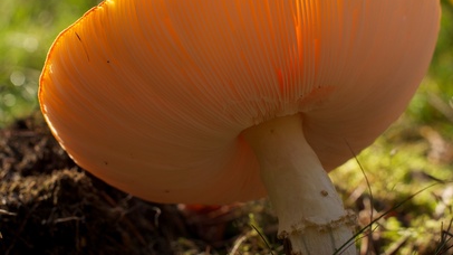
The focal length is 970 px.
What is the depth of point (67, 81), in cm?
26.8
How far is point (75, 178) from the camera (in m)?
0.324
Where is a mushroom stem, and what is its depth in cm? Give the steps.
Location: (300, 189)
Endpoints: (266, 122), (333, 253)
Span in pixels = √((333 − 266)² + (253 − 122)²) = 147 px
Actual span ≈ 4.4 cm
Distance = focal length × actual span ÷ span in pixels = 970 × 4.4 ÷ 147 = 29.0 cm
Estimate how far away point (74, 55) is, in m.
0.260
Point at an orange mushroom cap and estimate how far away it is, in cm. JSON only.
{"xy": [243, 57], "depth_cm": 25.9}
